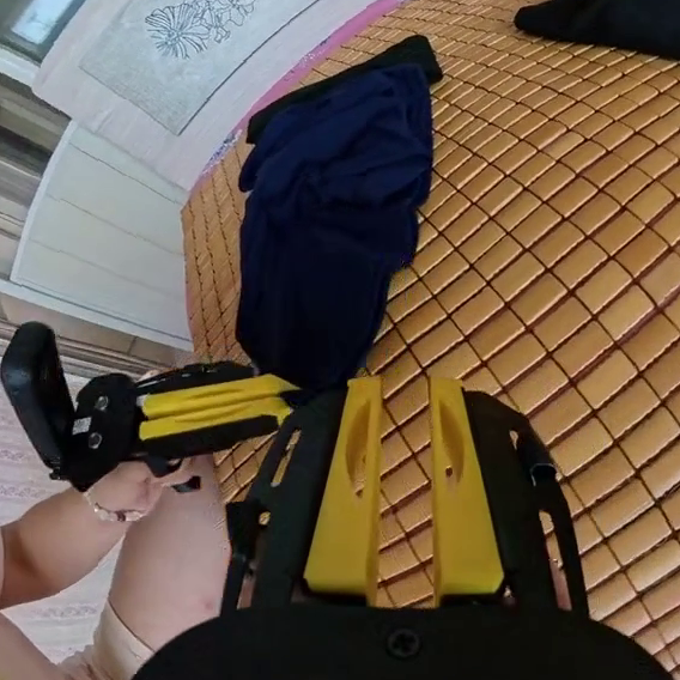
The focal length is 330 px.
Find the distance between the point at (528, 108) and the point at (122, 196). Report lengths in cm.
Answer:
99.0 centimeters.
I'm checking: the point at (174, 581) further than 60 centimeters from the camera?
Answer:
No.
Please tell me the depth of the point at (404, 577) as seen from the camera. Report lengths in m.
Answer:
0.187 meters.
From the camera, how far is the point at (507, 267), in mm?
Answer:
220 millimeters.
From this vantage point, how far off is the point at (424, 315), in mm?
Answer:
250 millimeters.
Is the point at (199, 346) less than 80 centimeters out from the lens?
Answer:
Yes.
